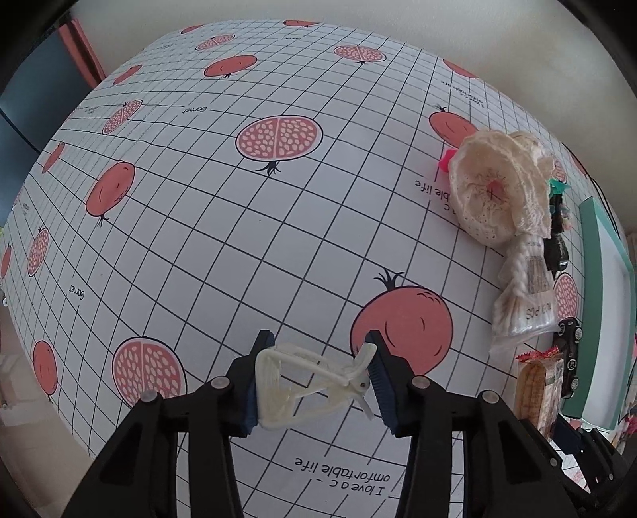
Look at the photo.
Operator: Not the pixel distance, the real one: how far is pixel (330, 236) from pixel (340, 271)?
Robot: 22 millimetres
Operator: Not the pixel distance, the real one: how far is pixel (156, 358) from pixel (396, 318)?
Robot: 151 millimetres
Operator: Not the pixel distance, the real one: how far is pixel (366, 296) from pixel (518, 347)?
Robot: 128 millimetres
Operator: depth from camera for pixel (518, 347)
Robot: 129 millimetres
Operator: Tell me the distance from the camera to pixel (396, 318).
Robot: 134 millimetres
